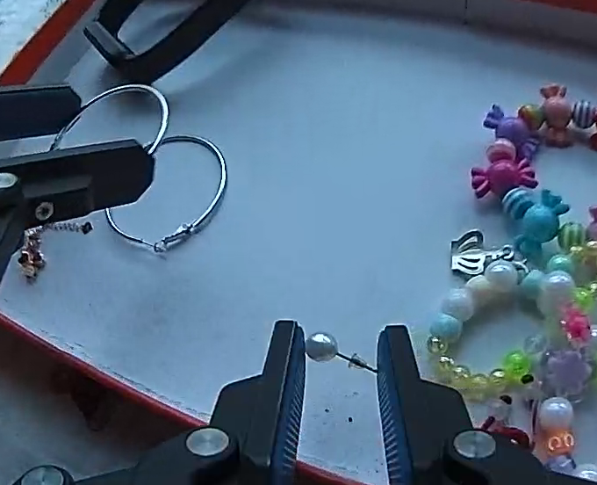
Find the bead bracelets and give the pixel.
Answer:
(563,221)

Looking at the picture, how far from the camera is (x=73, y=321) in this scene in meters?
0.177

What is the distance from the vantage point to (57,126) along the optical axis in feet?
0.589

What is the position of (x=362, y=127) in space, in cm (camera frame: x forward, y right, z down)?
(19.1, 2.3, -4.1)

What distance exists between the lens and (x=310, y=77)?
0.208m

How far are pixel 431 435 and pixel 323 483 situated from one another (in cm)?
6.6

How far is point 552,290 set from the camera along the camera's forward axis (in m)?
0.132

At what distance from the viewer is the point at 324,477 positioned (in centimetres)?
11.2

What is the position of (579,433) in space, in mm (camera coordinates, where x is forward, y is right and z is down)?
(126, 75, 53)

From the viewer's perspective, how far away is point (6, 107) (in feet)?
0.532

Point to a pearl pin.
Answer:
(321, 347)

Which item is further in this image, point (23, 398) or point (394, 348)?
point (23, 398)

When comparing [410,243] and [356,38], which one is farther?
[356,38]

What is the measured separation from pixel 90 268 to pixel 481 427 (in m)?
0.140

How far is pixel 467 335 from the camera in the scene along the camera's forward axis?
14.7cm

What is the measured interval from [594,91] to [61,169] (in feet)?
0.606

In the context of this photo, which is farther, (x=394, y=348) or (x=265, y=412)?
(x=394, y=348)

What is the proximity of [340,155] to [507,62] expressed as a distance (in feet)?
0.256

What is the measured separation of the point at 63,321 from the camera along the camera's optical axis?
178mm
